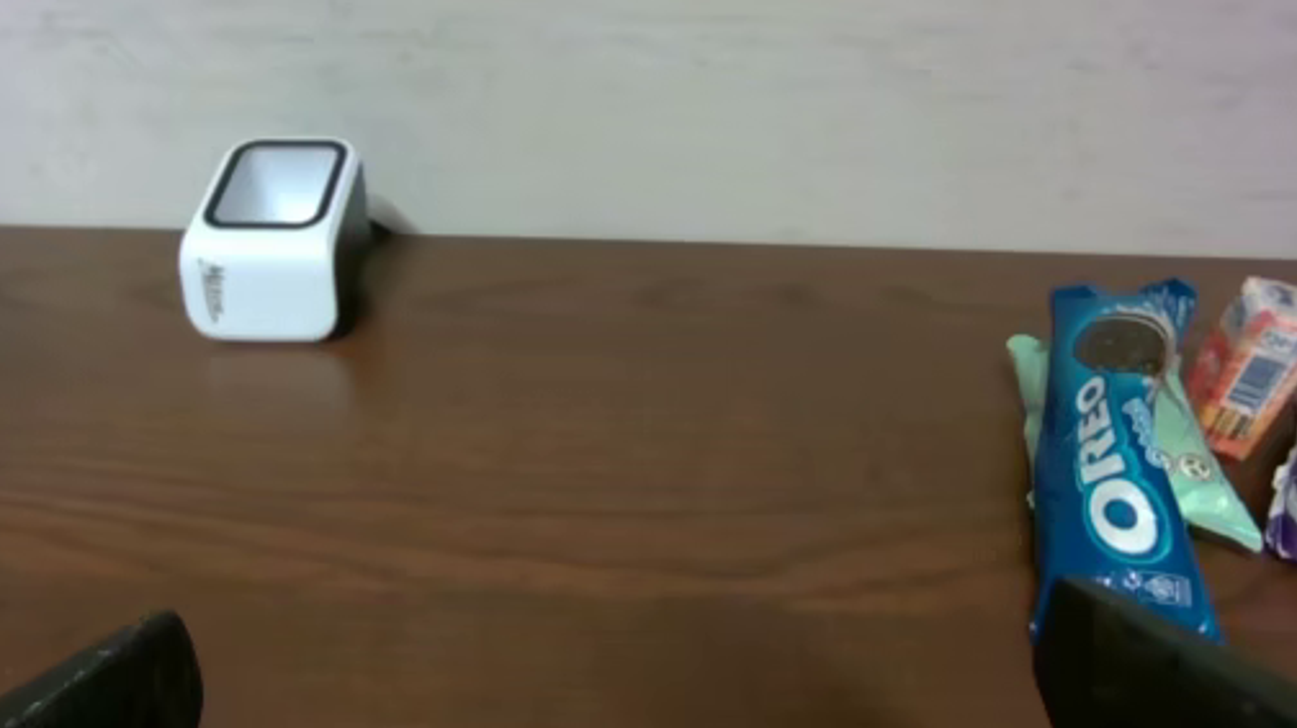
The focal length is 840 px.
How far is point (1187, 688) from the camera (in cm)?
7.0
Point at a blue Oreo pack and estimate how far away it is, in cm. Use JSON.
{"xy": [1113, 538], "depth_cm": 30.2}
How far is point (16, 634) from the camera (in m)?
0.303
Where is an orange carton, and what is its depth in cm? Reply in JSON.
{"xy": [1262, 351], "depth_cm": 37.6}
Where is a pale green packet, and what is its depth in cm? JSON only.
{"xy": [1210, 505], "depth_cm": 33.7}
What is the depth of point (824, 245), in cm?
61.1
